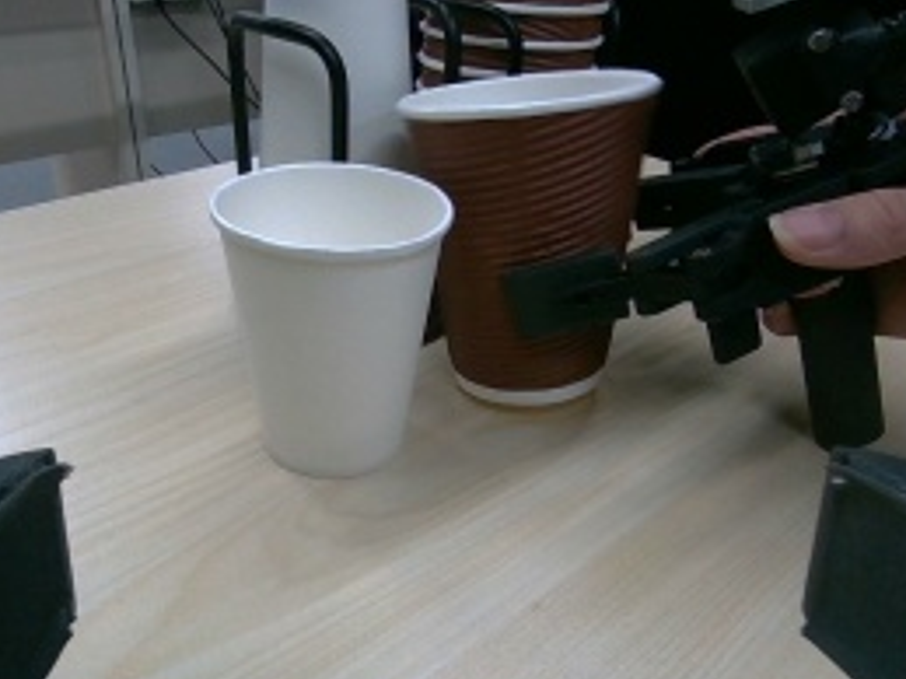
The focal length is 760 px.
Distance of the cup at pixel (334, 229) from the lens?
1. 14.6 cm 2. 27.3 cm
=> 2
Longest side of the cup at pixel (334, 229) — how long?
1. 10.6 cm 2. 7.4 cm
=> 1
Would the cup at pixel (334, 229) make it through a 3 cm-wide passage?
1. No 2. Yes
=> 1
